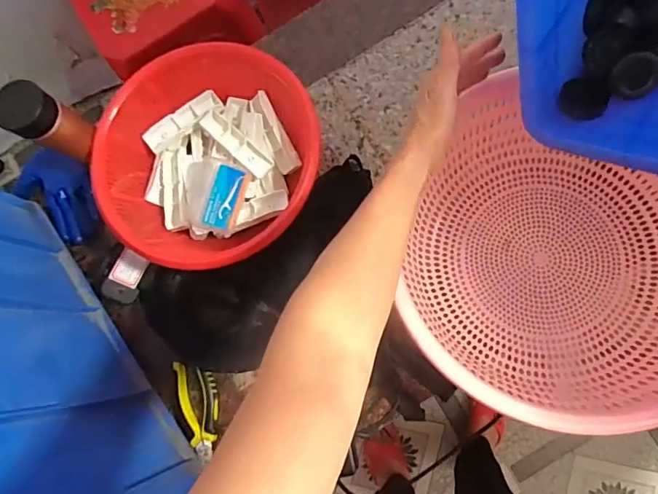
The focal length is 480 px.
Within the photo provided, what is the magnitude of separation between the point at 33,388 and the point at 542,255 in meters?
0.614

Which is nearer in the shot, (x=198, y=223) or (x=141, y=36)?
(x=198, y=223)

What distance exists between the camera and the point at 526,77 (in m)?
0.440

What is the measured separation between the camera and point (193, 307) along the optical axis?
645 millimetres

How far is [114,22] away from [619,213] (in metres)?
1.031

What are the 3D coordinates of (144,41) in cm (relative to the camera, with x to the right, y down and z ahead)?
(-39.0, -43.7, 105.8)

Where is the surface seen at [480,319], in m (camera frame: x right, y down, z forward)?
(0.194, 0.093, 0.597)

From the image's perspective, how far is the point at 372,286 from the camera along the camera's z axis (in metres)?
0.361

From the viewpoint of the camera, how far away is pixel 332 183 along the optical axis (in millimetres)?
683

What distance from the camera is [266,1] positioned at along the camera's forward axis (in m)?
1.425

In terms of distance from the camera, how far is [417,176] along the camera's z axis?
0.433 m

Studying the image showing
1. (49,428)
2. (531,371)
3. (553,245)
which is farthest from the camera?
(553,245)

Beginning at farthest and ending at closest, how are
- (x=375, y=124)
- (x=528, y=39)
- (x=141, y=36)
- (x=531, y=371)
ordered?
(x=141, y=36) > (x=375, y=124) > (x=531, y=371) > (x=528, y=39)

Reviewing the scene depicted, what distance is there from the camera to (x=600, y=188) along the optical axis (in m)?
0.605

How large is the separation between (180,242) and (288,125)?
217mm

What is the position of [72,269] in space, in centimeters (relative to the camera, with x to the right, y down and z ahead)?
(-36.9, 3.2, 72.6)

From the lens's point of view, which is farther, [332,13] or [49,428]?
[332,13]

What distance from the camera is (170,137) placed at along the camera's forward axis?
2.298 feet

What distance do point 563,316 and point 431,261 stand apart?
181 millimetres

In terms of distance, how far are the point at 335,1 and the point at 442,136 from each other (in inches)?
16.68

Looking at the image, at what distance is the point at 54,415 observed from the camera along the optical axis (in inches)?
19.35

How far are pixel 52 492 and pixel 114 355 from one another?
0.741 ft

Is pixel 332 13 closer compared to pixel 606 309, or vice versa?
pixel 606 309
